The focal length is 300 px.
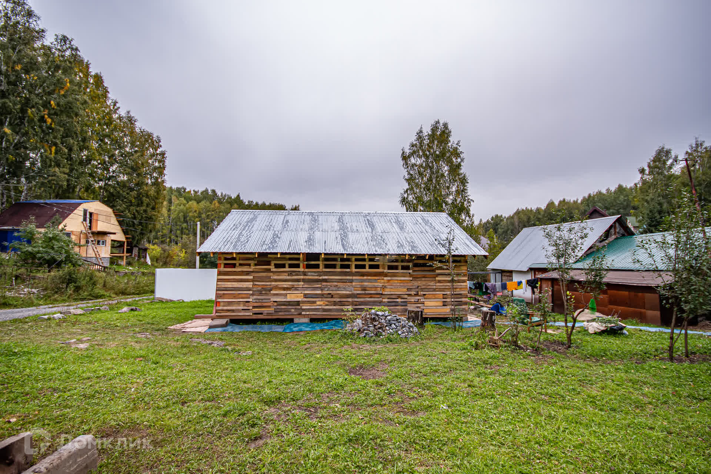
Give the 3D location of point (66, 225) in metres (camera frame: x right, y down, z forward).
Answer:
(-26.13, -1.02, 26.67)

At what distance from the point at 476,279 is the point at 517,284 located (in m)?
10.5

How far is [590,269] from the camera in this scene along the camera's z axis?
29.7ft

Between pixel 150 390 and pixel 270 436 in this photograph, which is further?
pixel 150 390

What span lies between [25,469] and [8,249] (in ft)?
103

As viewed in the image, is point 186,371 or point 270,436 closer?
point 270,436

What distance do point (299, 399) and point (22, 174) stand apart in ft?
115

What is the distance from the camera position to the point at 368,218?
54.2 ft

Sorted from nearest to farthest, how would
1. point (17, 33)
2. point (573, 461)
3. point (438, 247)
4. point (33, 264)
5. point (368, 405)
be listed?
point (573, 461) < point (368, 405) < point (438, 247) < point (33, 264) < point (17, 33)

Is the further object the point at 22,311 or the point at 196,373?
the point at 22,311

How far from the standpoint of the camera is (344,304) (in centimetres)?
1353

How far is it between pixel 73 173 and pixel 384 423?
37538 millimetres

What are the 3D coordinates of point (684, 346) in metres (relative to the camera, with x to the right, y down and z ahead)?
(9.85, 3.27, 8.83)

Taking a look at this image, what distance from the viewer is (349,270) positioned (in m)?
13.8

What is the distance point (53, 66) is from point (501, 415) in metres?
38.9

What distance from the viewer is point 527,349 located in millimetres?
9125

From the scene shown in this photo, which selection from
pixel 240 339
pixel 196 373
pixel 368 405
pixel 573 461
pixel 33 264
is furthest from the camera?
pixel 33 264

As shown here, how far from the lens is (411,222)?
54.0 ft

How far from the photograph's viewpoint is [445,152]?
26.8 metres

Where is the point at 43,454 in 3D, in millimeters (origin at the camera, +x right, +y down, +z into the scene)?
(-4007, 2786, 3785)

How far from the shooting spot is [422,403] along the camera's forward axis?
5484 millimetres

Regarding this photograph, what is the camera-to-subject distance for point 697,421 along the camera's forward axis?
4875 millimetres

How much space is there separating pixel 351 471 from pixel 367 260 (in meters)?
10.2
